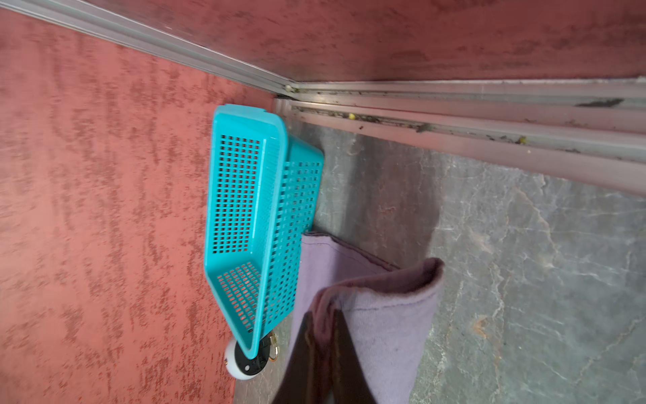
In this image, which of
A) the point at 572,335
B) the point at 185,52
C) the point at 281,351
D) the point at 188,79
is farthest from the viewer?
the point at 281,351

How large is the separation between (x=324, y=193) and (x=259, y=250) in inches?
10.06

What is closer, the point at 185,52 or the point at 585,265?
the point at 585,265

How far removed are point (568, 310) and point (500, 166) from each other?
115 millimetres

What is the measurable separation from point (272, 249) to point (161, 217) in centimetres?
27.2

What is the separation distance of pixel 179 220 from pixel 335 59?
41.1 centimetres

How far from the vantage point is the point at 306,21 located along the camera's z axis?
200 mm

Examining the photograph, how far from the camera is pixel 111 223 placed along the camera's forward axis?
394 mm

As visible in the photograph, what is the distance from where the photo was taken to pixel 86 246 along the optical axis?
0.382m

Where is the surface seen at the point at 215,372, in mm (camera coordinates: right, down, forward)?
(-301, 473, 660)

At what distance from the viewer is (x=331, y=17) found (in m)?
0.184

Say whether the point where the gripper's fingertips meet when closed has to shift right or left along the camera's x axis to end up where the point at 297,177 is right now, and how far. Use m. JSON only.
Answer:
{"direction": "left", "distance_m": 0.030}

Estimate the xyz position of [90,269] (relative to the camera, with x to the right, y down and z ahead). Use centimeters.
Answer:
(-39.8, 11.6, 39.4)

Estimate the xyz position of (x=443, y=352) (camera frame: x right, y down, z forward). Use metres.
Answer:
(0.133, 0.153, 0.242)

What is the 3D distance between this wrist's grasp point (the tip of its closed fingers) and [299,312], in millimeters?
334

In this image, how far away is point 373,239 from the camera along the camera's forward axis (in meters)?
0.303

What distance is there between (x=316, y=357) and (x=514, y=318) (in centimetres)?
21.9

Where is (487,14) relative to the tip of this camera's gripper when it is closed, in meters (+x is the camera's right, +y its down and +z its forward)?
(0.103, -0.155, 0.044)

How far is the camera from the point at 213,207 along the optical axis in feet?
1.598

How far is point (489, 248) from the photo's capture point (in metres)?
0.210

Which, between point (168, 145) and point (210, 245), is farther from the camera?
point (210, 245)

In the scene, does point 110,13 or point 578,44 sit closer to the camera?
point 578,44

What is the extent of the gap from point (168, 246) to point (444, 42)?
543 millimetres

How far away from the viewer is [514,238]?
196 mm

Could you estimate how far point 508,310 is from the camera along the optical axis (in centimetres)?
20.0

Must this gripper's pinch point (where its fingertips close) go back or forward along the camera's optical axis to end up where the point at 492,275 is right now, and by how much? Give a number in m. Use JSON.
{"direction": "forward", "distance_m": 0.113}

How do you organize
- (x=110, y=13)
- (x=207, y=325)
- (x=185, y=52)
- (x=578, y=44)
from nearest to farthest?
1. (x=578, y=44)
2. (x=110, y=13)
3. (x=185, y=52)
4. (x=207, y=325)
